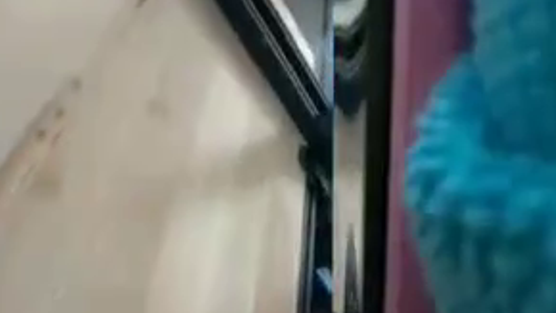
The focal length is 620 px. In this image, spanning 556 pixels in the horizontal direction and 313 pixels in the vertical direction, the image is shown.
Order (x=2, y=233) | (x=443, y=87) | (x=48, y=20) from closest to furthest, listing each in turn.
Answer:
(x=443, y=87) < (x=2, y=233) < (x=48, y=20)

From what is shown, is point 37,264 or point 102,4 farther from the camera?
point 102,4

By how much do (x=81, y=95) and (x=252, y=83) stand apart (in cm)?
23.8

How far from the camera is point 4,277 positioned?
0.242m

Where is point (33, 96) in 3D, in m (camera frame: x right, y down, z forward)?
(-0.114, -0.027, 0.298)

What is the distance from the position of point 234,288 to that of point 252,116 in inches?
7.00

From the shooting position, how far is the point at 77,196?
298mm

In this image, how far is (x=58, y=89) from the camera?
31.6 centimetres

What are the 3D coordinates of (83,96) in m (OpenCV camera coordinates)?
(-0.101, -0.030, 0.333)

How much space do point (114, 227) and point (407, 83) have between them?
27.1cm

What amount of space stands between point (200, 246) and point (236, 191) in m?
0.081

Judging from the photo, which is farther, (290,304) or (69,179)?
(290,304)

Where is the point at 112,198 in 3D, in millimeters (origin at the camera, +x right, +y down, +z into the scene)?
(-85, 22, 322)

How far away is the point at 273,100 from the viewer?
0.590 m

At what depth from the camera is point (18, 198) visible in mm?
264

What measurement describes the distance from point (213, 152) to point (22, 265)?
20.3 cm

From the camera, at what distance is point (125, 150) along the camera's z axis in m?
0.349

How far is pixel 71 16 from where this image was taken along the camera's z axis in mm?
350

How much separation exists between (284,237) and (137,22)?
7.77 inches

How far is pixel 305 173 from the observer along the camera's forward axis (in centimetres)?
60.1

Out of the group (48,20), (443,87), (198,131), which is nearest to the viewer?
(443,87)

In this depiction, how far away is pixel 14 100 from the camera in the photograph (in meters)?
0.285
